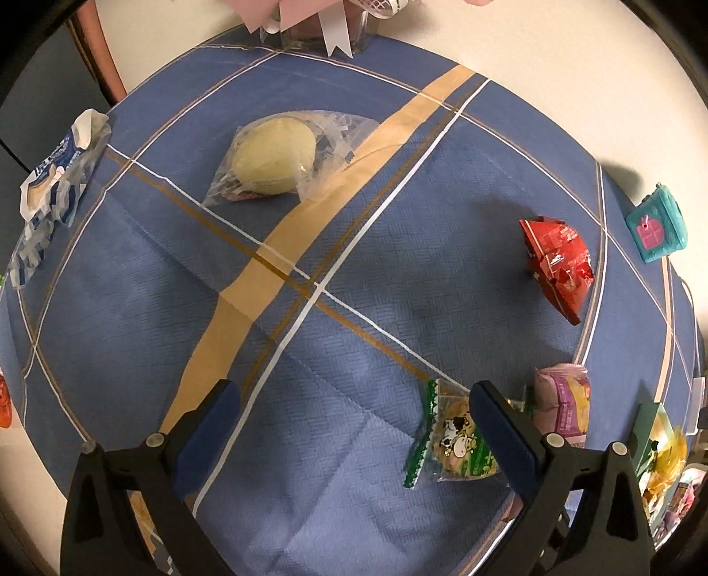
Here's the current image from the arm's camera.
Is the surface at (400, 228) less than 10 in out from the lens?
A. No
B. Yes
B
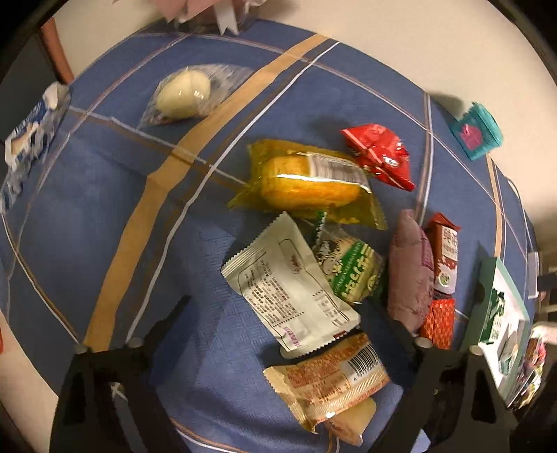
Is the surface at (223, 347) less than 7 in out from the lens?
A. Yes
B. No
A
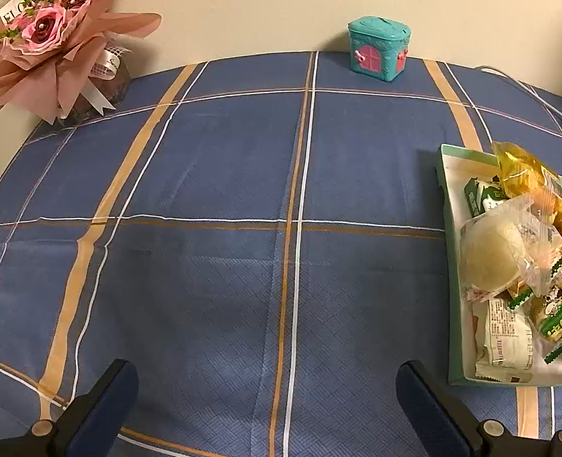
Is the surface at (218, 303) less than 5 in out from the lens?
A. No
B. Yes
A
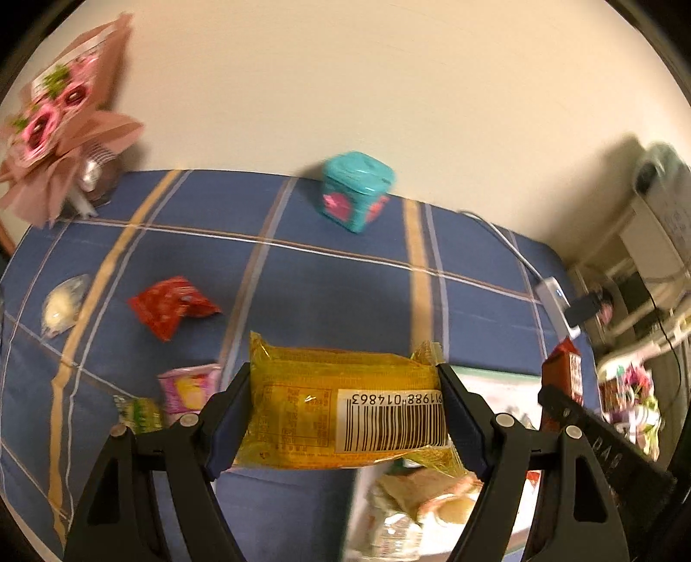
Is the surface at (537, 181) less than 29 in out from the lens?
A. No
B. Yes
B
